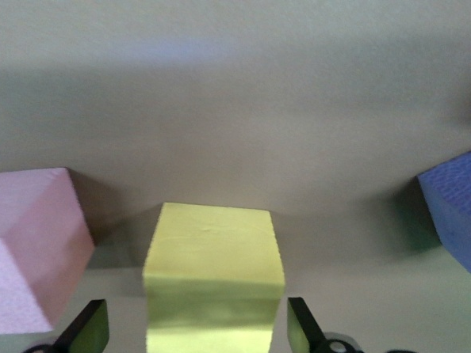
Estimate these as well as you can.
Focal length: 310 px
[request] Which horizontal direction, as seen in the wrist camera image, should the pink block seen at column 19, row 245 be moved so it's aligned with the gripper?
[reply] Right
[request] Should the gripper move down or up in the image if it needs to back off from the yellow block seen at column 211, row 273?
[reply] Down
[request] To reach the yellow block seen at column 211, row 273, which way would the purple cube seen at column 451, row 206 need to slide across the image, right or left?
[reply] Left
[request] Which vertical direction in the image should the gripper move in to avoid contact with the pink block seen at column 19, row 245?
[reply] Down
